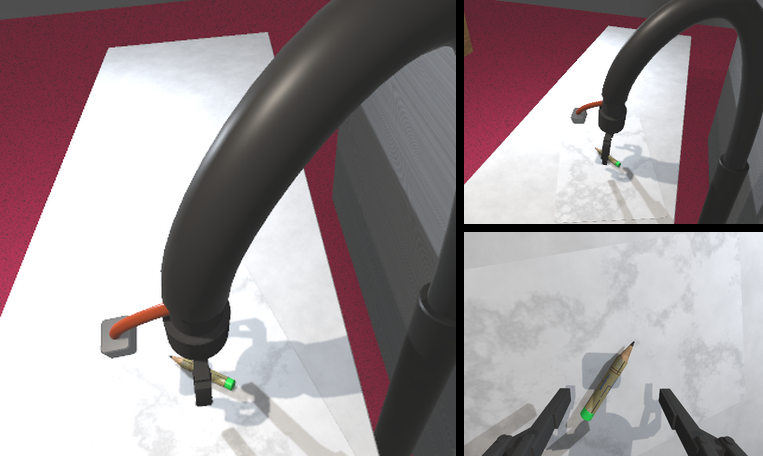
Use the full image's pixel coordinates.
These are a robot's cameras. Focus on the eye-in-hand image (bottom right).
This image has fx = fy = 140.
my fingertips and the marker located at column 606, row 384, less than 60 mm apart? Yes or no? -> yes
